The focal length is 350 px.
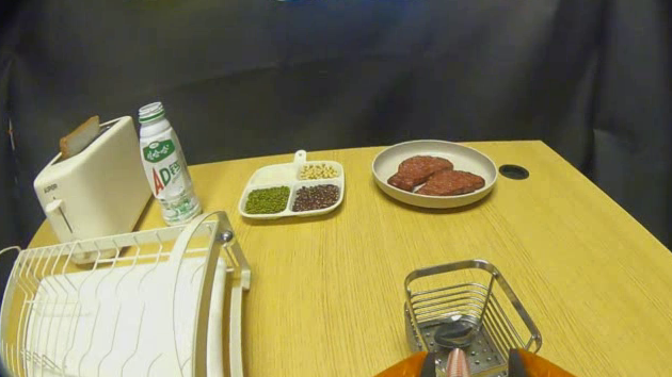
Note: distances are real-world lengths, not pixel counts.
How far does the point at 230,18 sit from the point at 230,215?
0.488 metres

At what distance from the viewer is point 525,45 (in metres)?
0.698

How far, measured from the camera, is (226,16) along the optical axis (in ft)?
2.116

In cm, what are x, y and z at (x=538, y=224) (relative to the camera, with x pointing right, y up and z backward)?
(25.6, -5.1, -39.1)

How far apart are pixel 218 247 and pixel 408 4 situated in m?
0.675

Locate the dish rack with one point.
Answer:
(123,324)

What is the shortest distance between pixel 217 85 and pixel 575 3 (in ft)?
2.933

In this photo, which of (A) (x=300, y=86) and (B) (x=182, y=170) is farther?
(A) (x=300, y=86)

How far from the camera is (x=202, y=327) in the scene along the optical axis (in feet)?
0.717

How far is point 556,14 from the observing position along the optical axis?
0.653m

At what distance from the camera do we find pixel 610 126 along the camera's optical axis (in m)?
0.707

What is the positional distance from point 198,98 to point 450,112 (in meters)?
0.586

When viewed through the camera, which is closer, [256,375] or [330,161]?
[256,375]

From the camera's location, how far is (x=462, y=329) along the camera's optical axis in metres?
0.248

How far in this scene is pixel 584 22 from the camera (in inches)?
25.64

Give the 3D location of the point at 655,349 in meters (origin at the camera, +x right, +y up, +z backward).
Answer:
(0.273, -0.171, -0.182)

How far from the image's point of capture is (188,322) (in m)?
0.311

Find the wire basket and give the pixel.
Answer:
[470,330]

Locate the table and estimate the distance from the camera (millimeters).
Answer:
[613,292], 260 millimeters

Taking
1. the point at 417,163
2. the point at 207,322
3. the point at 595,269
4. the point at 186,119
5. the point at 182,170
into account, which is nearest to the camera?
the point at 207,322
